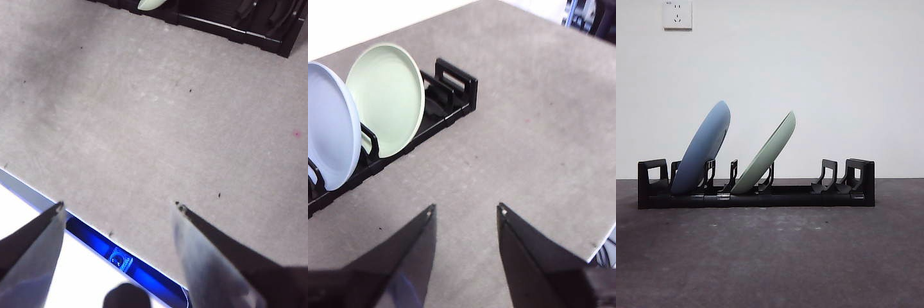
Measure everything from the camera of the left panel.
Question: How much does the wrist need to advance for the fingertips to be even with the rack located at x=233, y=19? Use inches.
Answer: Roughly 15.1 in

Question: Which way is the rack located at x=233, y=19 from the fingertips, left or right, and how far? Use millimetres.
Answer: 174 mm to the right

